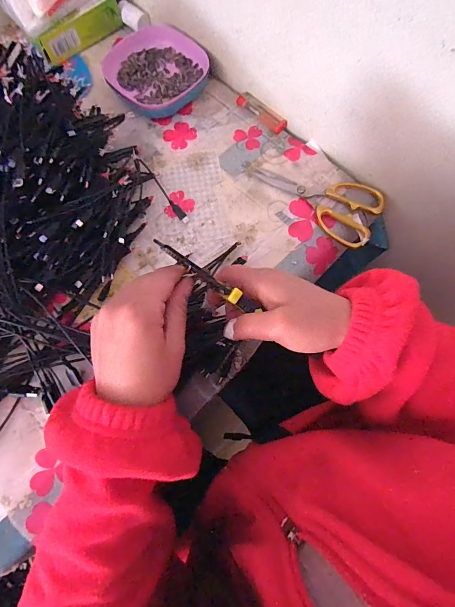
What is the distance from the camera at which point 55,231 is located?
1.343ft

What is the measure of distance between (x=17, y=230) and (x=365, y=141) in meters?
0.423

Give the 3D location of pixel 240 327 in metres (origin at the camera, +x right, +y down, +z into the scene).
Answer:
(0.011, 0.019, 0.283)

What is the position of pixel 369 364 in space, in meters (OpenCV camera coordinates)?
(0.107, 0.046, 0.259)

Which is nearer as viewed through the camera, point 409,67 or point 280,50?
point 409,67

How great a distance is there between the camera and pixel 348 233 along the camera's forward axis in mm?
464

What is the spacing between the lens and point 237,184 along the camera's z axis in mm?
483

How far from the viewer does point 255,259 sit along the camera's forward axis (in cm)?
44.5

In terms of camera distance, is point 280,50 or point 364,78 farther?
point 280,50

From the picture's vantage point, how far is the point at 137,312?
0.772 feet

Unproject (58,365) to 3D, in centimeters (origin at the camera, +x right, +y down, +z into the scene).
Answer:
(-18.8, 6.9, 38.7)

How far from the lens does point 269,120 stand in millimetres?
512

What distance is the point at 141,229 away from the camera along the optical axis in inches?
17.88

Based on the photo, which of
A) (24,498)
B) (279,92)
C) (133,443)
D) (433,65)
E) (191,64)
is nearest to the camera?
(133,443)

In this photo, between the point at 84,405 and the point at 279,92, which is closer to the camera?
the point at 84,405

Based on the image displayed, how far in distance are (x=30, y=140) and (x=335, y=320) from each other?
0.386m

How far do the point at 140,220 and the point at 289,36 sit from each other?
0.923ft

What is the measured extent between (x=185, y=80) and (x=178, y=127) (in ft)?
0.246

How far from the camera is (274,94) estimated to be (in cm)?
48.8

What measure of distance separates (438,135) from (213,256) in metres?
0.281

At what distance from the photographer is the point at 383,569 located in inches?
7.34

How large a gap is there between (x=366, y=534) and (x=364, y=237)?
34.2cm

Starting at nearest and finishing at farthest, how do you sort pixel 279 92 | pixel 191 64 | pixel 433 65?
pixel 433 65 < pixel 279 92 < pixel 191 64
